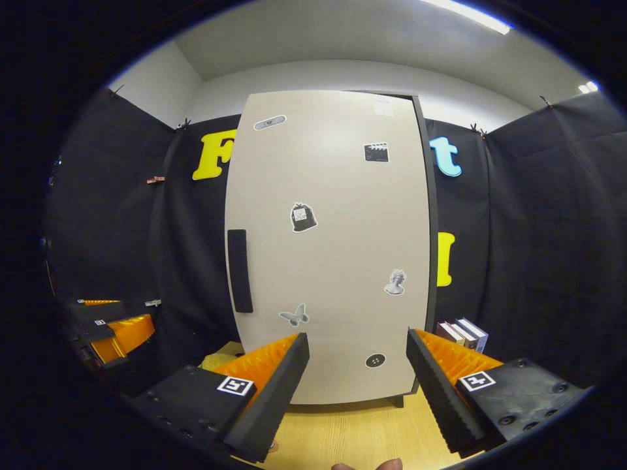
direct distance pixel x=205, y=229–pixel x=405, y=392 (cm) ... 101.3
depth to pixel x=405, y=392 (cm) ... 32.3
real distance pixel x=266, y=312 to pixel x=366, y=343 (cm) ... 19.0
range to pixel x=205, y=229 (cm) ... 88.8
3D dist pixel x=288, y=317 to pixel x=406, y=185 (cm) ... 32.9
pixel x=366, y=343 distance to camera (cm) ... 32.8
